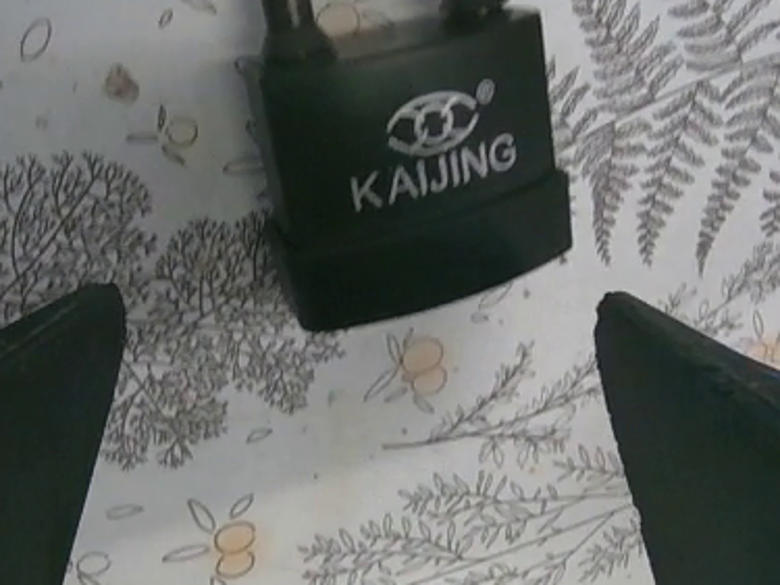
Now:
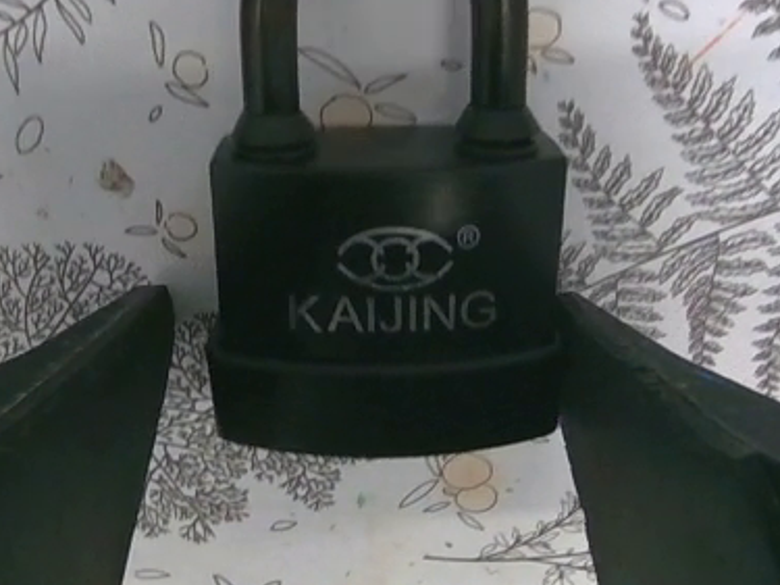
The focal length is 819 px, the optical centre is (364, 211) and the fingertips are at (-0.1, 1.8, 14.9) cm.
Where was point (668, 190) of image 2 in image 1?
[581, 86]
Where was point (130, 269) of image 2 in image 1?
[128, 178]
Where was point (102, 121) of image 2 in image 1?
[112, 26]
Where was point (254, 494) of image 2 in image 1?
[233, 406]
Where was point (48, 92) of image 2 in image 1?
out of view
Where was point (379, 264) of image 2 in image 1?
[423, 130]
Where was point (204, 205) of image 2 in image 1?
[211, 108]
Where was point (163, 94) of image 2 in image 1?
out of view
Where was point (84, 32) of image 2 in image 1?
out of view
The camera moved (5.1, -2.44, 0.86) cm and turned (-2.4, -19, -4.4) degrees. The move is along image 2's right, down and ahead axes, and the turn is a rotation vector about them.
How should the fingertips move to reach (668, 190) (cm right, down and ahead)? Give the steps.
Same point in image 1: (581, 86)
Lens distortion: small
With the camera's turn undone = (581, 86) rotated by (2.4, 19, 4.4) degrees = (929, 58)
Disparity in x = 929 - 668 = 261 px
Pixels from centre = 929 - 364 = 565 px
Depth = (focal length · move right - pixels from centre · move ahead) / disparity = (819 · 5.1 - 565 · 0.86) / 261 = (4176.9 - 485.9) / 261 = 3691 / 261 = 14.1 cm
Right of the camera = (x - centre x) · depth / focal length = (668 - 364) · 14.1 / 819 = 5.2 cm
Down from the camera = (y - centre y) · depth / focal length = (190 - 211) · 14.1 / 819 = -0.4 cm
Offset = (right, down, depth) - fingertips = (5.2, -0.4, 14.1) - (-0.1, 1.8, 14.9) = (5.3, -2.2, -0.8) cm
Would the fingertips close on that exact spot? no
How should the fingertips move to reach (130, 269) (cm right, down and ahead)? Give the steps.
Same point in image 1: (128, 178)
Lens distortion: small
With the camera's turn undone = (128, 178) rotated by (2.4, 19, 4.4) degrees = (410, 138)
Disparity in x = 410 - 130 = 280 px
Pixels from centre = 410 - 364 = 46 px
Depth = (focal length · move right - pixels from centre · move ahead) / disparity = (819 · 5.1 - 46 · 0.86) / 280 = (4176.9 - 39.56) / 280 = 4137.34 / 280 = 14.8 cm
Right of the camera = (x - centre x) · depth / focal length = (130 - 364) · 14.8 / 819 = -4.2 cm
Down from the camera = (y - centre y) · depth / focal length = (269 - 211) · 14.8 / 819 = 1.0 cm
Offset = (right, down, depth) - fingertips = (-4.2, 1.0, 14.8) - (-0.1, 1.8, 14.9) = (-4.1, -0.8, -0.1) cm
Would the fingertips close on that exact spot? maybe
